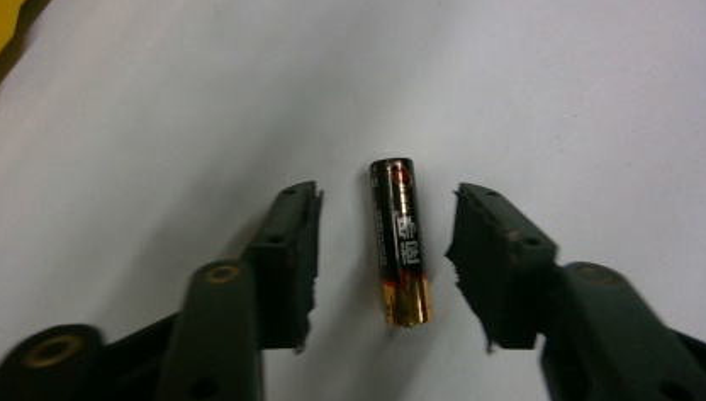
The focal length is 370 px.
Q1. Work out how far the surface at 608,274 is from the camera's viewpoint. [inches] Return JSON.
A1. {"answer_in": 2.7}

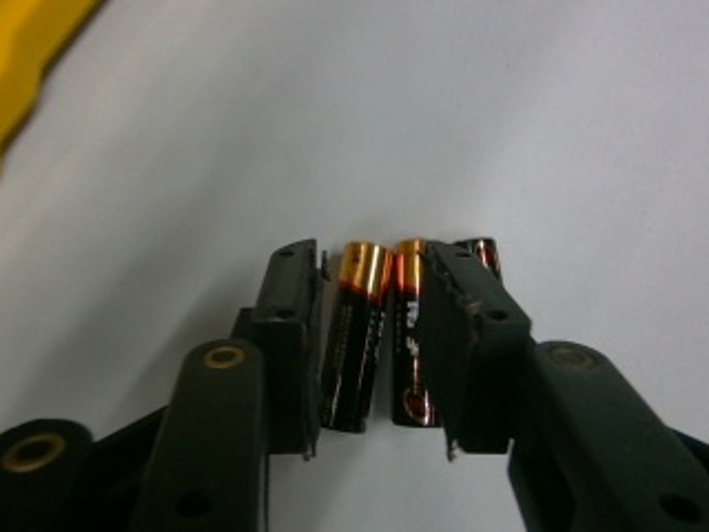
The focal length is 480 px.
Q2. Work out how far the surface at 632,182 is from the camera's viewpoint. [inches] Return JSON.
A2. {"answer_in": 6.1}

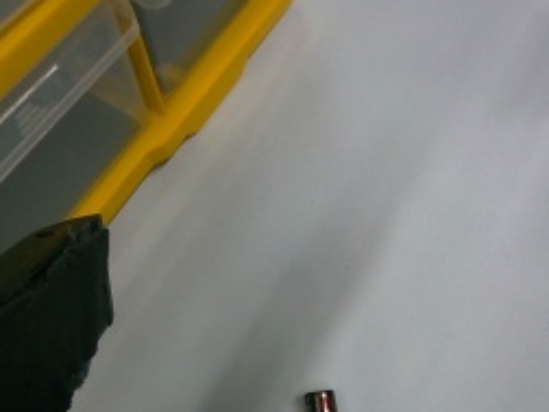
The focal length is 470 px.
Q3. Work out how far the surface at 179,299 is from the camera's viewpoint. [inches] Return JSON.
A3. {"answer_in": 9.3}

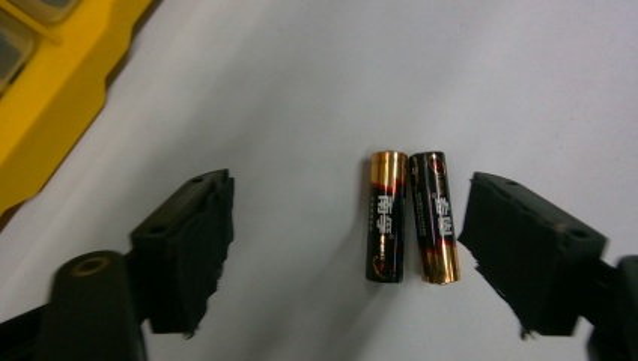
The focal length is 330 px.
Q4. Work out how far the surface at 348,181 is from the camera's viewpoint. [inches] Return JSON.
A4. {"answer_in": 5.4}

